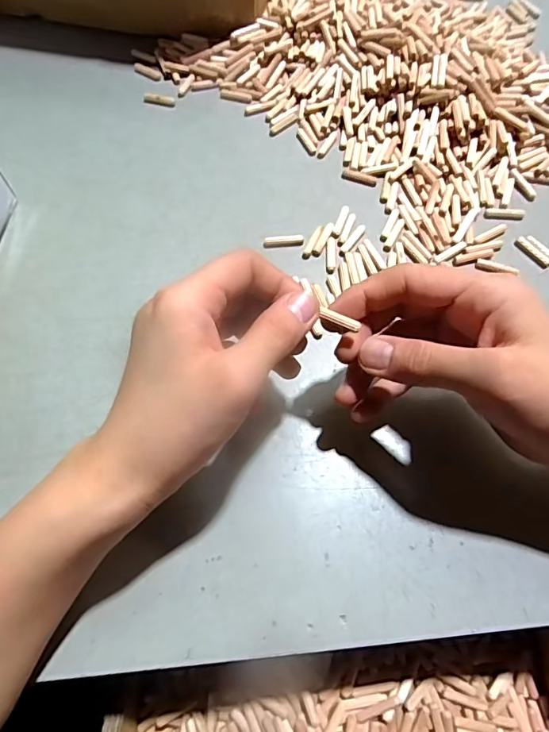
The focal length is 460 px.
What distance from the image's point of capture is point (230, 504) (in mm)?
268

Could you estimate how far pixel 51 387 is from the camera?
0.300m

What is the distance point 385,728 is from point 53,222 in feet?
1.381

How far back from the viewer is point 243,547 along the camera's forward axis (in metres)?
0.258

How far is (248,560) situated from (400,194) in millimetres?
290

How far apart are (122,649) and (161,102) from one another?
421mm

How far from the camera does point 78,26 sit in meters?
0.460

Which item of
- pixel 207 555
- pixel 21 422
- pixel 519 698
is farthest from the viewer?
pixel 519 698

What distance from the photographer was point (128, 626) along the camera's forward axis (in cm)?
24.2

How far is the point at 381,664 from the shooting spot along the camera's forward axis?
308 millimetres

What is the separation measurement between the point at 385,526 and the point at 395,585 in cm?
3.0

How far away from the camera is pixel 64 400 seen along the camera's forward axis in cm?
29.7

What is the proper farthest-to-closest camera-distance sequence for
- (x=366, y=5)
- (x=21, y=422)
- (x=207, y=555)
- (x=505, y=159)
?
(x=366, y=5) > (x=505, y=159) > (x=21, y=422) > (x=207, y=555)

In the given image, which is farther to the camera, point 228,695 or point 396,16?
point 396,16

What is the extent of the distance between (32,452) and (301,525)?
16.8 centimetres

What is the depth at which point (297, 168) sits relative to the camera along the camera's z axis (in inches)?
15.11

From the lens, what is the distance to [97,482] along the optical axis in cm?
19.6

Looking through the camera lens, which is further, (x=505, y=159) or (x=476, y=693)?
(x=505, y=159)

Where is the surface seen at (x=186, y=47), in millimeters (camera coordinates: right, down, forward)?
(-82, -298, 434)

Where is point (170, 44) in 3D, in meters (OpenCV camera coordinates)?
(-0.099, -0.306, 0.441)

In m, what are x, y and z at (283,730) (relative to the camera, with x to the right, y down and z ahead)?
(0.006, 0.233, 0.297)

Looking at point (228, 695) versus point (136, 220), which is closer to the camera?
point (228, 695)

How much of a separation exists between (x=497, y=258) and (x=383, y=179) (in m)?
0.109
